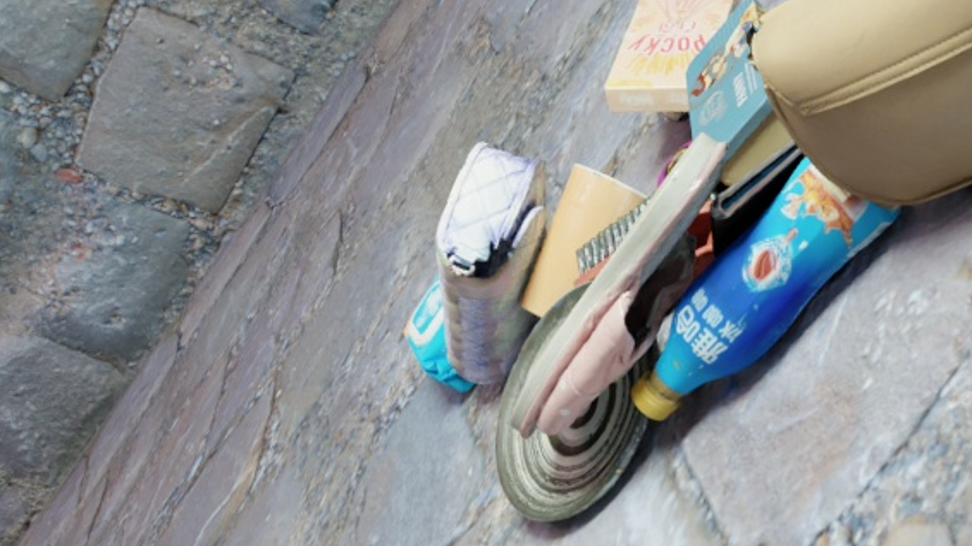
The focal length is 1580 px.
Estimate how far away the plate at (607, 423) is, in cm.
112.2
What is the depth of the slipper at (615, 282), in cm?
102.1
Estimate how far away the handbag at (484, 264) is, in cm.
129.7
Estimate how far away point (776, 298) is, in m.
0.945
